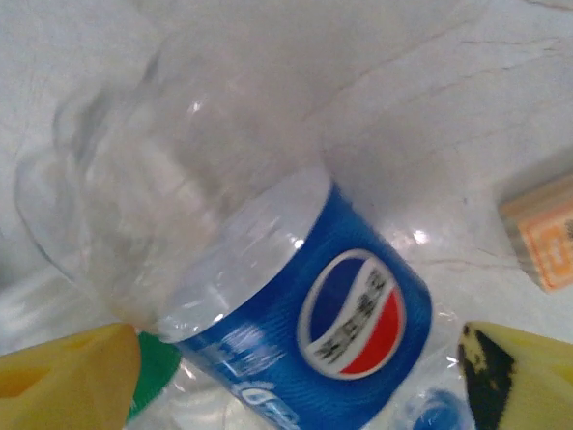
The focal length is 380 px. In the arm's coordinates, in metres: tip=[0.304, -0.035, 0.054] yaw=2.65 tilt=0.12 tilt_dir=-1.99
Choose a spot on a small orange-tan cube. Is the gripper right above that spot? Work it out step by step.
Small orange-tan cube: at (558, 227)
Going straight down, the gripper lands at: (298, 342)
Error right in the image: about 0.080 m
Error up in the image: about 0.017 m
Image right, in the arm's axes = (cos(yaw), sin(yaw)) = (cos(2.65), sin(2.65)) = (-0.882, 0.472)
Image up, in the arm's axes = (-sin(yaw), cos(yaw)) = (-0.472, -0.882)
Move = error right * image right + error up * image up = 0.080 * (-0.882, 0.472) + 0.017 * (-0.472, -0.882) = (-0.079, 0.023) m
New position = tip + move = (0.304, -0.035) + (-0.079, 0.023) = (0.225, -0.012) m
Length of the move = sqrt((-0.079)^2 + 0.023^2) = 0.082 m
Lined up (within 0.02 m)? 0.082 >= 0.02, so no
